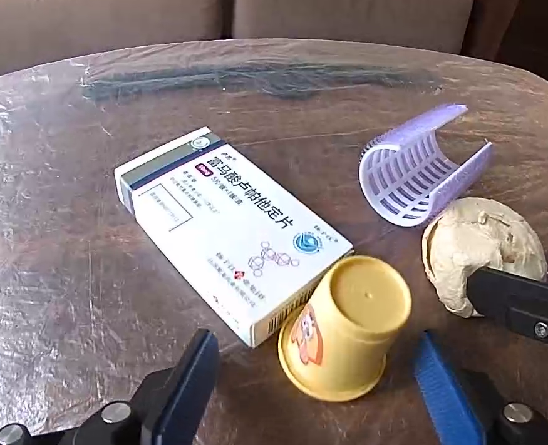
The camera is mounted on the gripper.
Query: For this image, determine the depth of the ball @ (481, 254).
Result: Roughly 12.6 cm from the viewpoint.
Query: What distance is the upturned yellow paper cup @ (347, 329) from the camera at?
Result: The camera is 9.1 cm from the upturned yellow paper cup @ (347, 329).
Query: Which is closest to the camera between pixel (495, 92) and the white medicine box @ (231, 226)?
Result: Should be the white medicine box @ (231, 226).
